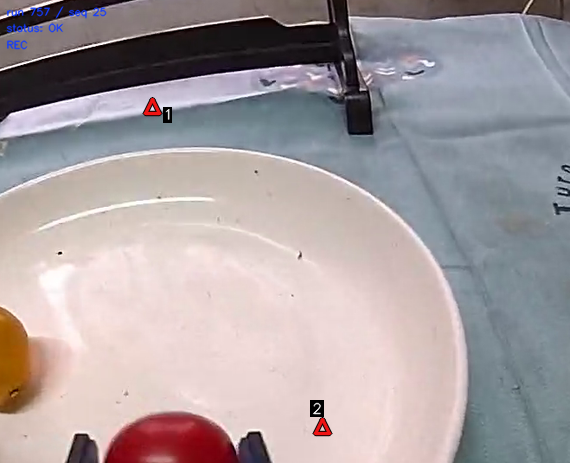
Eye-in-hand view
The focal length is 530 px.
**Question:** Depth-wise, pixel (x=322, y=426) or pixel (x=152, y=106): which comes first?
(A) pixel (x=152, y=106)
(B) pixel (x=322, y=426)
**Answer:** B

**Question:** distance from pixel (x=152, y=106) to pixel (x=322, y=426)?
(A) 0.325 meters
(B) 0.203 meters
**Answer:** A

